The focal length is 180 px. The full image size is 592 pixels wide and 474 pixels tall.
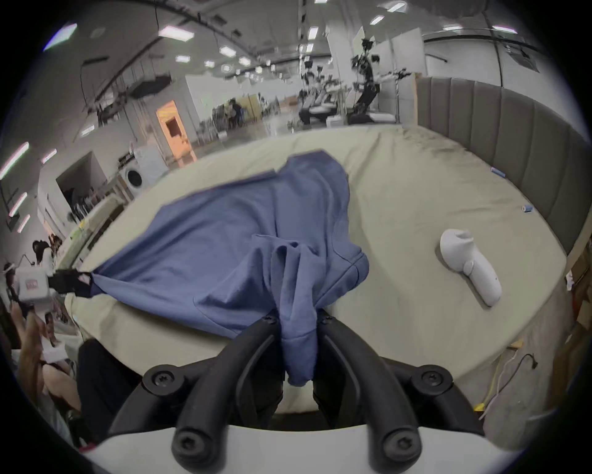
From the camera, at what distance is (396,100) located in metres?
2.229

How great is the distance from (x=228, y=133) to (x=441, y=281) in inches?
274.89

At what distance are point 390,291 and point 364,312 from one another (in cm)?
4.4

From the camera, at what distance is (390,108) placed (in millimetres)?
2584

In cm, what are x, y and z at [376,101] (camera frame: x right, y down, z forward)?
(187.8, -313.7, 298.8)

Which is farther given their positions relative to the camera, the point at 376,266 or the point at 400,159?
the point at 400,159

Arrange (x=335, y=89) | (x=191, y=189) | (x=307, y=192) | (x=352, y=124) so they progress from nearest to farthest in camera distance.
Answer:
(x=307, y=192) < (x=191, y=189) < (x=352, y=124) < (x=335, y=89)

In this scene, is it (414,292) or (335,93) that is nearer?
(414,292)

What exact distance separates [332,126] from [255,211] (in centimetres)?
333.4

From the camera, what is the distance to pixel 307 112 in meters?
3.218

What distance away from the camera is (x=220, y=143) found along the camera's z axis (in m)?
4.227

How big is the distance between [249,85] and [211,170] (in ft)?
23.782

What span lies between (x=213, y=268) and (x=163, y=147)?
8.541m

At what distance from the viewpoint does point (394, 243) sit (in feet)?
0.776

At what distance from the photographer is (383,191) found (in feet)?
1.091

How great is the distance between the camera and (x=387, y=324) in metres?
0.163

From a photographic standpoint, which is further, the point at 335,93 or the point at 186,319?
the point at 335,93

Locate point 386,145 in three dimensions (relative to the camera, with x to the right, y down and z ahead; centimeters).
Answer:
(33.9, -34.2, 54.3)

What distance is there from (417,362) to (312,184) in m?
0.350

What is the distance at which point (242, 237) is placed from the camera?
0.845 feet

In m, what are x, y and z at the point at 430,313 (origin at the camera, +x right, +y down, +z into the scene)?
(0.159, 0.091, 0.155)

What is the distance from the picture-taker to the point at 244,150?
828mm

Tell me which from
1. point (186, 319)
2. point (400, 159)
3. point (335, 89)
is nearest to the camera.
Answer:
point (186, 319)
